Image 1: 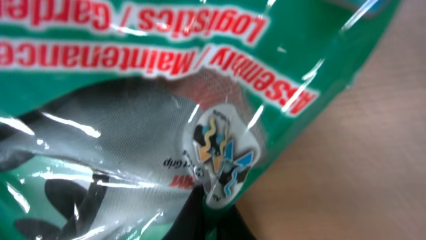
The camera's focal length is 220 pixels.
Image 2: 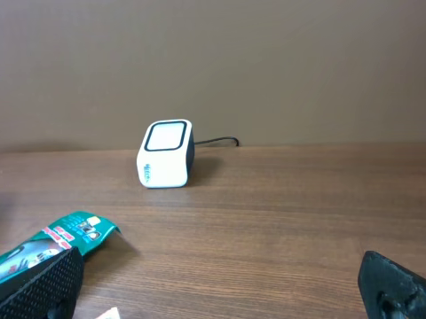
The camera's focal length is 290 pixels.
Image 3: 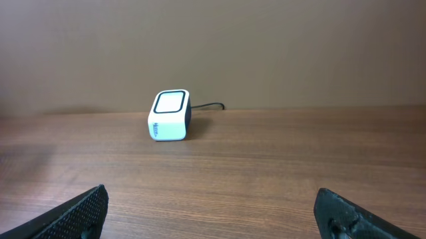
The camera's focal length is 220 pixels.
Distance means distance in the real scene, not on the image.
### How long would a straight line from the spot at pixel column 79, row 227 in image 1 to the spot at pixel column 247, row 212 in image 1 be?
Roughly 9.1 centimeters.

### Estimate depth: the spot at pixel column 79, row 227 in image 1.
Roughly 11.6 centimeters.

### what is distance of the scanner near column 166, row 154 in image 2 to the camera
Roughly 50.1 centimeters.

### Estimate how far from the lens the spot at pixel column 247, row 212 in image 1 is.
Roughly 10.8 centimeters.

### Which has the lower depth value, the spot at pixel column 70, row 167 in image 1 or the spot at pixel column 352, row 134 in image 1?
The spot at pixel column 352, row 134 in image 1.

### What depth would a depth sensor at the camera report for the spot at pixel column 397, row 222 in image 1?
Roughly 11.2 centimeters.

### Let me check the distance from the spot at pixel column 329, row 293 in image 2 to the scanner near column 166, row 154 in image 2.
Roughly 32.6 centimeters.

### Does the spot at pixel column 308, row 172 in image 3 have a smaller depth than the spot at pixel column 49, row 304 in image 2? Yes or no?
No.

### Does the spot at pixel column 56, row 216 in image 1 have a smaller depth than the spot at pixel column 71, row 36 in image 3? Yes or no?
Yes.

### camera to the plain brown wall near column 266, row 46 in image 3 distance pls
Roughly 54.0 centimeters.

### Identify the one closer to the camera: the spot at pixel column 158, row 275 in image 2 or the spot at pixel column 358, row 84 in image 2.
The spot at pixel column 158, row 275 in image 2.

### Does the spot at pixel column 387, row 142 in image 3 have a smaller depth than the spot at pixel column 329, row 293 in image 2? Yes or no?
No.

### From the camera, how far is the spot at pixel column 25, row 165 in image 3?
Roughly 49.3 centimeters.

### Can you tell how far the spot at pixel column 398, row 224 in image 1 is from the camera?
Roughly 11.2 centimeters.

